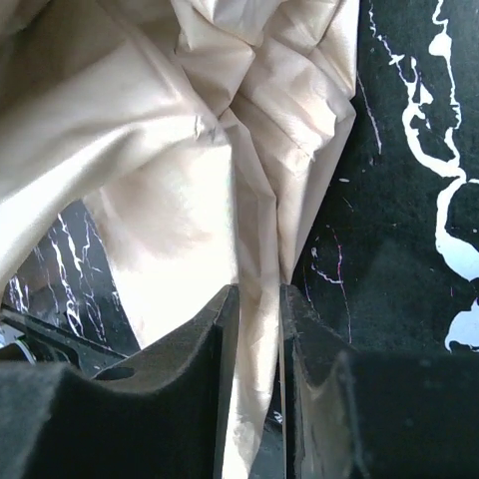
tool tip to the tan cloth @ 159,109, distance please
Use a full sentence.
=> From the end effector fingertips to the tan cloth @ 159,109 it is 6.7 centimetres.
